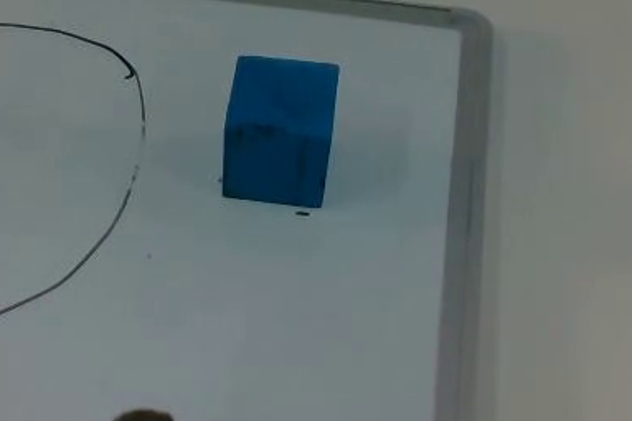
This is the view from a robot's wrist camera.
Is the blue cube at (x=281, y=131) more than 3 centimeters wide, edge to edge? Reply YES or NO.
YES
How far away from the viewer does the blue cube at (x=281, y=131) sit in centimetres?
Around 44.7 centimeters.
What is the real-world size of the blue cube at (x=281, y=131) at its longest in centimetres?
around 6.8 centimeters
